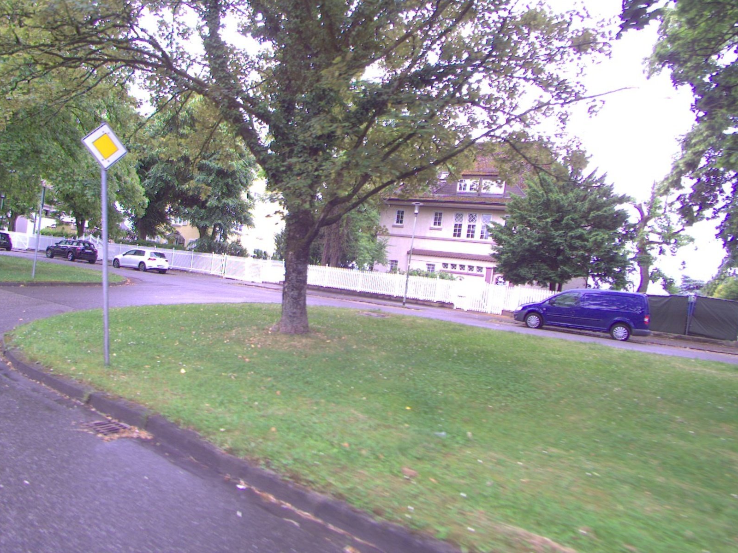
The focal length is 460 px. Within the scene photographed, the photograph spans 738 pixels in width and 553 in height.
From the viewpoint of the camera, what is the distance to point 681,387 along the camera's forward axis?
7852 millimetres

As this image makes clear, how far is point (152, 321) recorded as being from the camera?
9282 millimetres

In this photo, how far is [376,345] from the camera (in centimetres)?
914

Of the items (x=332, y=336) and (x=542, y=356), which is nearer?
(x=332, y=336)

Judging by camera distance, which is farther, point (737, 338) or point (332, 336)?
point (737, 338)

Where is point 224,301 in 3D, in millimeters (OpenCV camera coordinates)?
(-4821, 811, 14912)

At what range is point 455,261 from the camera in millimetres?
32288

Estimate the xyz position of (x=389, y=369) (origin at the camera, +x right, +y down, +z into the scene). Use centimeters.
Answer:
(31, 142, 722)

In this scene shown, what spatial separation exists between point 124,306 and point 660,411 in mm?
11775

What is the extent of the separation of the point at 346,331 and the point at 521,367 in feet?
13.0

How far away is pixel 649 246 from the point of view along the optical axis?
39.2 metres

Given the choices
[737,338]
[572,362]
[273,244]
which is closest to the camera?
[572,362]

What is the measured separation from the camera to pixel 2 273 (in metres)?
15.4

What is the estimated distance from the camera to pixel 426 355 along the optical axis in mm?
8679

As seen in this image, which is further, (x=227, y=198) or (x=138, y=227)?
(x=138, y=227)

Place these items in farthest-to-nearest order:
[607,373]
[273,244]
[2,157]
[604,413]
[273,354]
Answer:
1. [273,244]
2. [2,157]
3. [607,373]
4. [273,354]
5. [604,413]

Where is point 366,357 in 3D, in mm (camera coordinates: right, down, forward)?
(-49, 1362, 7947)

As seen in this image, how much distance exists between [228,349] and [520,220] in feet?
64.5

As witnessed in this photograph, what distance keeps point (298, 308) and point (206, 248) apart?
27.8 m

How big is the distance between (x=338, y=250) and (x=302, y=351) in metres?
22.1

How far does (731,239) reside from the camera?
980 inches

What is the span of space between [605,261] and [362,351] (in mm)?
17779

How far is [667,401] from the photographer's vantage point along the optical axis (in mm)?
6879
